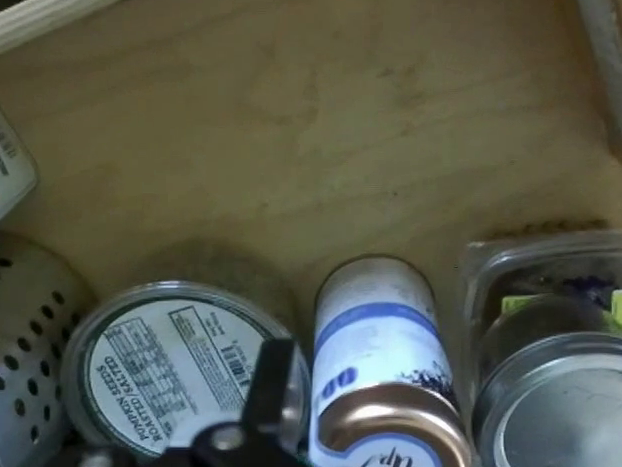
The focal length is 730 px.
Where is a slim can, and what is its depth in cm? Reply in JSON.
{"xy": [370, 339], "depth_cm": 32.5}
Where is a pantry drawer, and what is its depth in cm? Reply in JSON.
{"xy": [315, 90], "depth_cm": 36.2}
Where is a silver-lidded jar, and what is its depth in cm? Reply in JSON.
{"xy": [586, 424], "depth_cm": 30.1}
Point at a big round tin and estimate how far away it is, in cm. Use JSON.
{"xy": [171, 366], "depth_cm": 35.1}
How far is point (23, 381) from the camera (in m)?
0.32
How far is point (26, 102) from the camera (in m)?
0.36
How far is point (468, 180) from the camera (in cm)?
38.2
